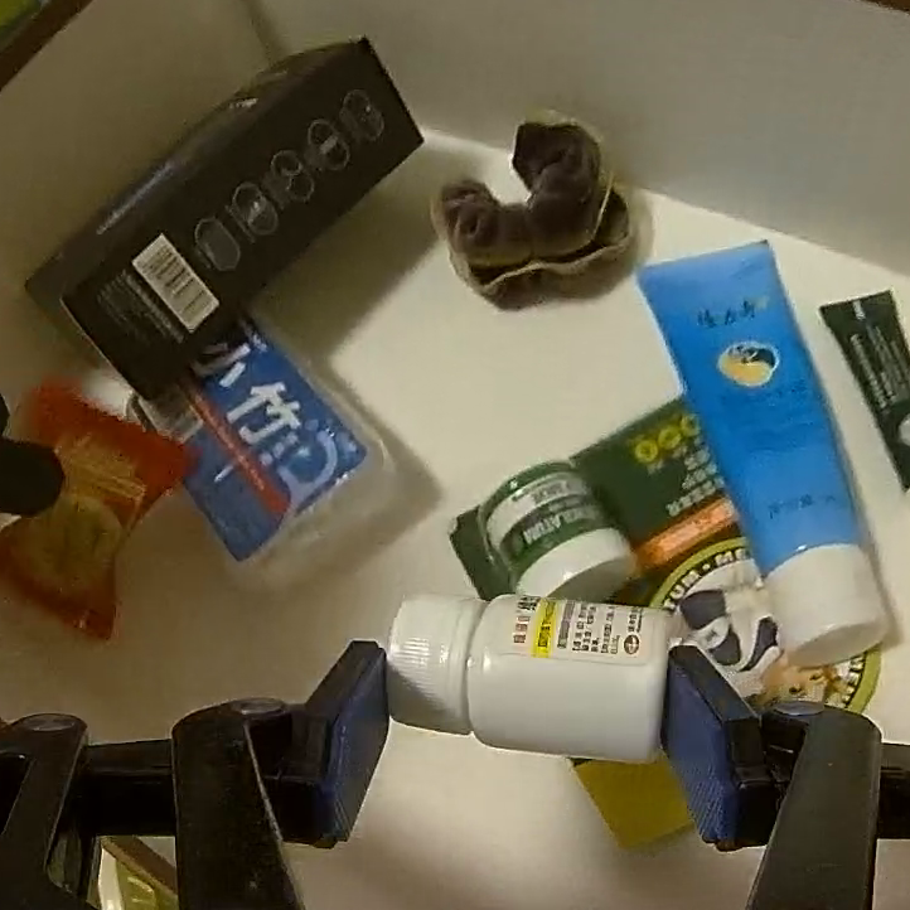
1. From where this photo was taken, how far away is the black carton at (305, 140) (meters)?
0.281 metres, roughly.
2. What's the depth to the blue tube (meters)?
It's 0.290 metres away.
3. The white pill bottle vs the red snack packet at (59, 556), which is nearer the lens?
It's the white pill bottle.
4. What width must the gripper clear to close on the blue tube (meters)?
Probably around 0.035 metres.
